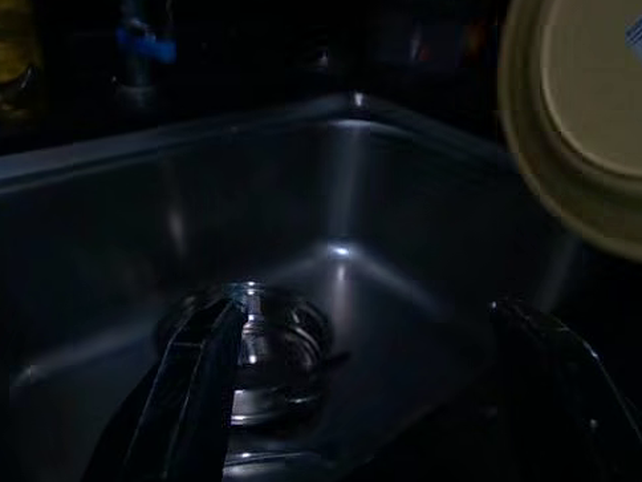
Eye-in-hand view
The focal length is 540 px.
Estimate the extra distance from the camera to pixel (283, 454) compared with pixel (507, 114).
Options: 31.3 centimeters | 62.2 centimeters | 123.7 centimeters | 15.7 centimeters

15.7 centimeters

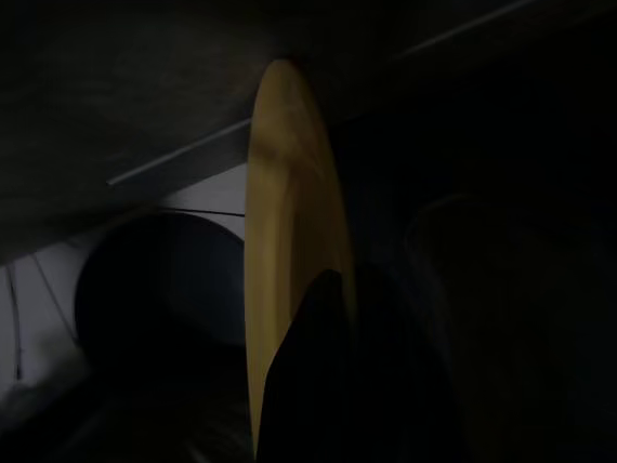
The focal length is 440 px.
Estimate the extra distance from the camera to pixel (159, 135) compared with pixel (181, 58).
Options: 8.8 centimeters | 22.3 centimeters | 14.0 centimeters | 35.6 centimeters

8.8 centimeters

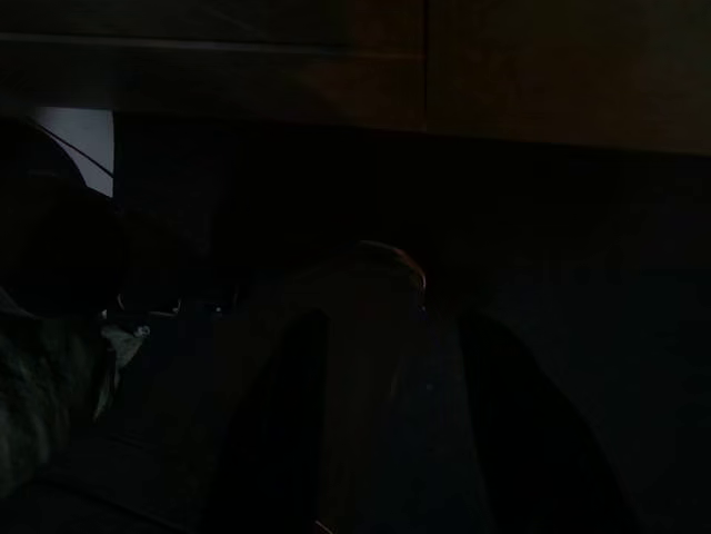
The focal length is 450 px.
Estimate the extra distance from the camera to pixel (518, 253) compared with pixel (133, 279).
Options: 38.8 centimeters | 19.5 centimeters

19.5 centimeters

